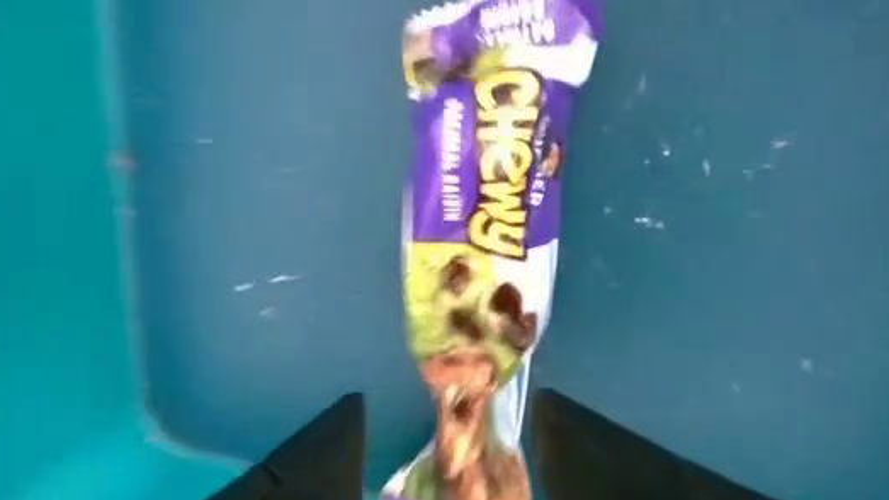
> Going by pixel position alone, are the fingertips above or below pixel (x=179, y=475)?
In the image, the fingertips are above pixel (x=179, y=475).
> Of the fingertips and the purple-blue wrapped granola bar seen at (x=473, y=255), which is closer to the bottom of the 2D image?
The fingertips are closer to the bottom edge than the purple-blue wrapped granola bar seen at (x=473, y=255).
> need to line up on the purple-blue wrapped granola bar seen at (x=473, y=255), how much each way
About 0.2 inches right and 1.1 inches up.
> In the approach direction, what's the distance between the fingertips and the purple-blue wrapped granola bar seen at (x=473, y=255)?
Around 0.3 inches forward.
